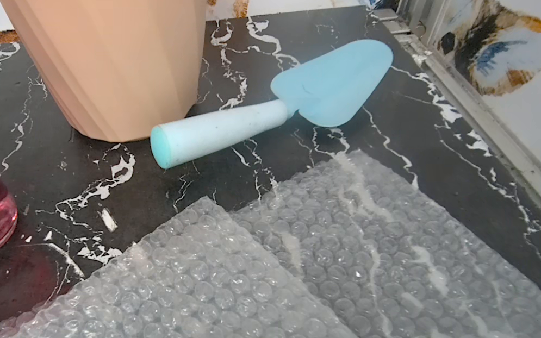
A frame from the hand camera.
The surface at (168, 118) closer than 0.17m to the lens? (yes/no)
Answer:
No
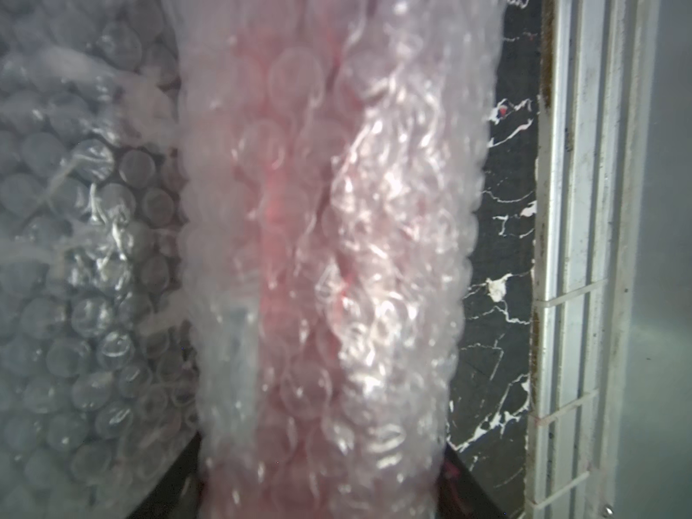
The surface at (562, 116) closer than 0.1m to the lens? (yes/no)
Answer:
No
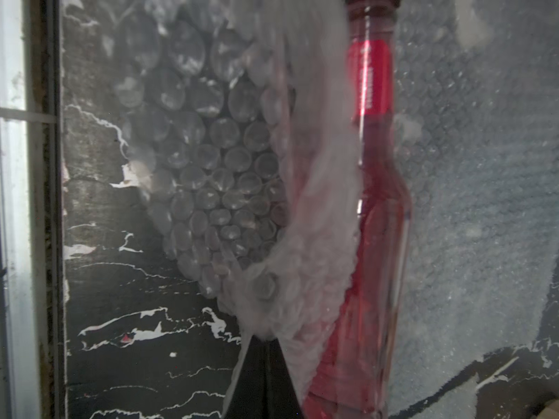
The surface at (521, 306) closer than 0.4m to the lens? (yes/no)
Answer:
Yes
